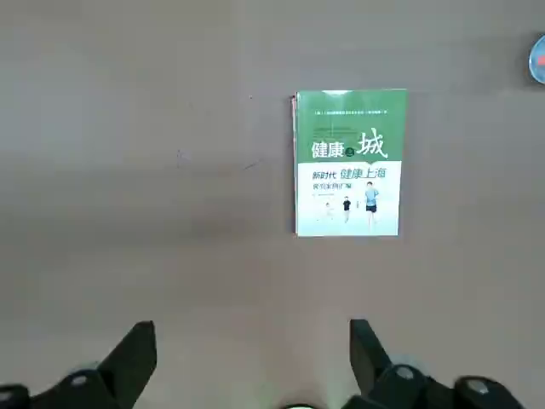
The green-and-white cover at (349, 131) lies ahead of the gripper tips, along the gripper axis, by 39.3 cm.
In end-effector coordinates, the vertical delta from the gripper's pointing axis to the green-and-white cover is 13.0 cm up.
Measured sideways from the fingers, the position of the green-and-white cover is 12.9 cm to the right.
